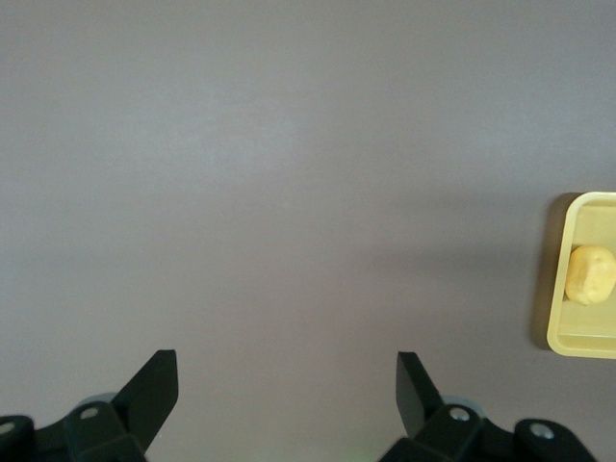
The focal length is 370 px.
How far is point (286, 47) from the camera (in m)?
0.562
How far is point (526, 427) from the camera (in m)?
0.098
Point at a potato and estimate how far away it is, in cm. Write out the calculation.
Position in the image: (589, 273)
Endpoints: (590, 245), (590, 304)
Span in pixels = 304 - 245 = 59 px
Real span ~ 8.8 cm
Depth = focal length * real span / span in pixels = 370 * 8.8 / 59 = 55.2 cm
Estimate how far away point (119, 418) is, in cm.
11.0
